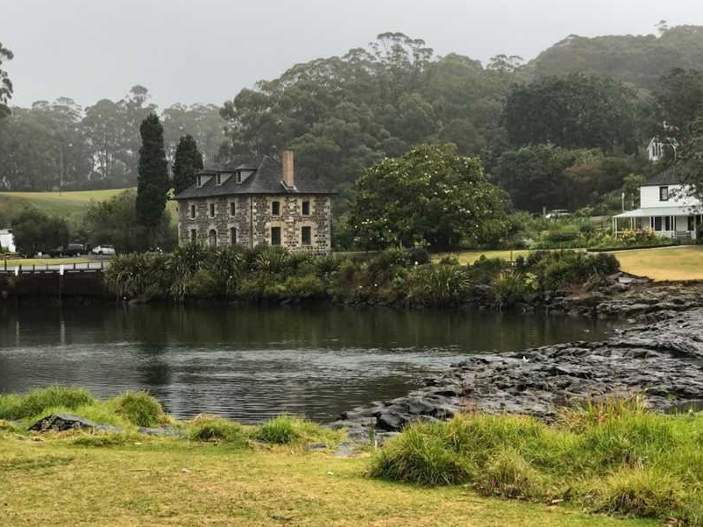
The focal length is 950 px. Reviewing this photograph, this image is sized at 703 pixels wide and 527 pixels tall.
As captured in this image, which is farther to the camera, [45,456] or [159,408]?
[159,408]

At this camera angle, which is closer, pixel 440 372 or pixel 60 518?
pixel 60 518

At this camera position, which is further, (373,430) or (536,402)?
(536,402)

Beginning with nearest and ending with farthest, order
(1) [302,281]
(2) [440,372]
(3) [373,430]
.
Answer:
(3) [373,430] → (2) [440,372] → (1) [302,281]

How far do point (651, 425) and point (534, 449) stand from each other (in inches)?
60.3

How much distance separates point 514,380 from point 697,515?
16832mm

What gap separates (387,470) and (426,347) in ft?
82.7

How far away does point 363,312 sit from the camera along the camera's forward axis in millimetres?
52854

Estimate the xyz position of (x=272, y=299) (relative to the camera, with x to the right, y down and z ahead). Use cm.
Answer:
(-501, 227, 6001)

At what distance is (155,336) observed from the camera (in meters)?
43.3

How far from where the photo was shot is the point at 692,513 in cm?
940

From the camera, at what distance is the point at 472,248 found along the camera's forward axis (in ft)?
221

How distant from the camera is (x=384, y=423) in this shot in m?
18.8

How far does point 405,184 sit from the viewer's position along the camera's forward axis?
66.6 metres

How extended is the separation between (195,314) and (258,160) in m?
26.0

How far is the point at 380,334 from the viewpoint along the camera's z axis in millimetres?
41764

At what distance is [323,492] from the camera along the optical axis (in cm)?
1093

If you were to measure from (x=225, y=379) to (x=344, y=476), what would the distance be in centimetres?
1790

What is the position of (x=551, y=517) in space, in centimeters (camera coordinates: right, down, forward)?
(203, 258, 966)

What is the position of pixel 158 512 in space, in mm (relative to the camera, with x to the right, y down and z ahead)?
(-2050, 2640, 10075)

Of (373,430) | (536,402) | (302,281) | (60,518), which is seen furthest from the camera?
(302,281)

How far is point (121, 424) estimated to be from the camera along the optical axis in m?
16.8

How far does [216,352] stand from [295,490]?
26040mm
